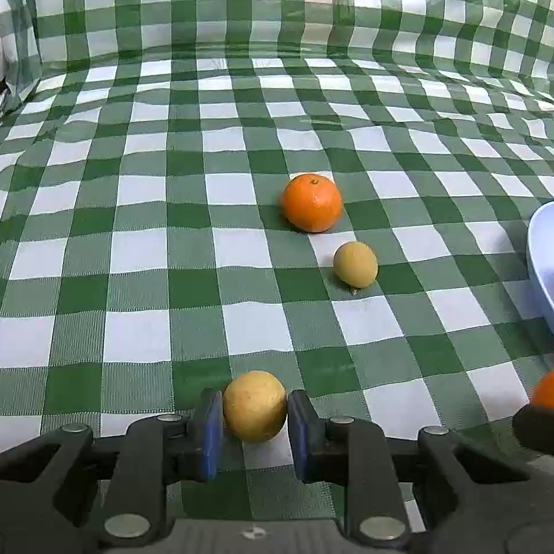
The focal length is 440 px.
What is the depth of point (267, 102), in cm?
38.1
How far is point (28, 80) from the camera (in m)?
0.368
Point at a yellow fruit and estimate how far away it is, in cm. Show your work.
Location: (254, 405)
Endpoints: (254, 370), (254, 443)
Apparent size = 443 − 370 = 73 px
Actual size ≈ 2.6 cm
Depth = focal length × actual size / apparent size = 440 × 2.6 / 73 = 15.7 cm
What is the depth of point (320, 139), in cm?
34.1
